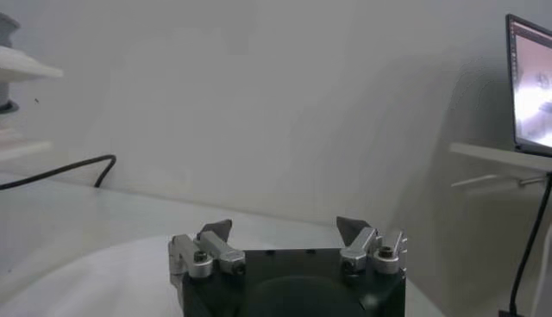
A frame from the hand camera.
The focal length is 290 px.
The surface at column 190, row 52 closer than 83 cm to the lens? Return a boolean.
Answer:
True
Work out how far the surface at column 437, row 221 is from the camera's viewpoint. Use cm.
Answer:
66.6 cm
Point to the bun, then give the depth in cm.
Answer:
The camera can't see the bun from here.
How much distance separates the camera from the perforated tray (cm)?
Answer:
I can't answer that: there isn't a perforated tray in the photo.
